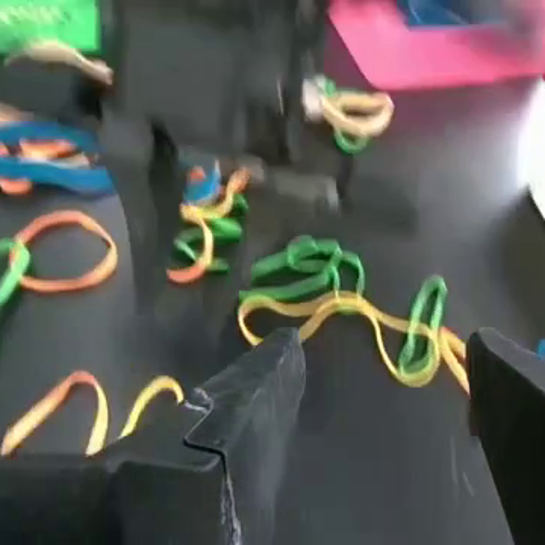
Q: how far forward must the claw go to be level with the green basket at column 9, row 29
Give it in mm. Answer in a sentence.
A: Along the tool axis, the green basket at column 9, row 29 sits beyond the tool tip by 317mm.
Q: how far forward must the claw go to be level with the strap at column 3, row 247
Give it in mm. Answer in a sentence.
A: Along the tool axis, the strap at column 3, row 247 sits beyond the tool tip by 191mm.
Q: What move in the plane at right angles to the fingers makes the tool tip face the green basket at column 9, row 29 head-on in mm? Answer in a sentence.
A: You point straight at the green basket at column 9, row 29 after moving 268mm to the left and 96mm up.
Q: how much do we shift the wrist sideways to center the fingers on the strap at column 3, row 247
Give it in mm. Answer in a sentence.
A: The left-right offset of the strap at column 3, row 247 with respect to the end effector is 222mm to the left.
